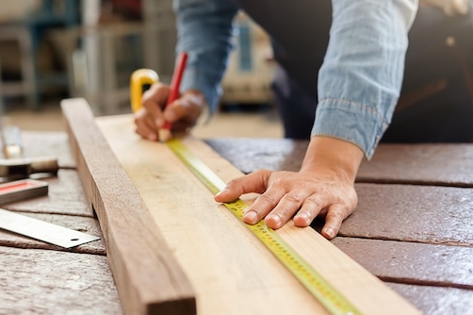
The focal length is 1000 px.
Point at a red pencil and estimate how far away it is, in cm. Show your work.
Position in the image: (173, 92)
Opposite edges: (162, 140), (184, 52)
Size in the image = sqrt((184 - 162)**2 + (140 - 52)**2) = 91 px
Actual size ~ 15.4 cm
Distance = focal length * actual size / size in the image = 1000 * 15.4 / 91 = 169.2 cm
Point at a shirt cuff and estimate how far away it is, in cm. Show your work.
Position in the image: (350, 124)
Opposite edges: (317, 112), (383, 134)
Size in the image = sqrt((383 - 317)**2 + (134 - 112)**2) = 70 px
Actual size ~ 8.9 cm
Distance = focal length * actual size / size in the image = 1000 * 8.9 / 70 = 127.1 cm
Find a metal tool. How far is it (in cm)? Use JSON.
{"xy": [21, 223], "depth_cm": 124.7}
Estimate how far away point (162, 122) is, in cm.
158.9
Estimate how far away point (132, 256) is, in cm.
101.1
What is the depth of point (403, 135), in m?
1.777
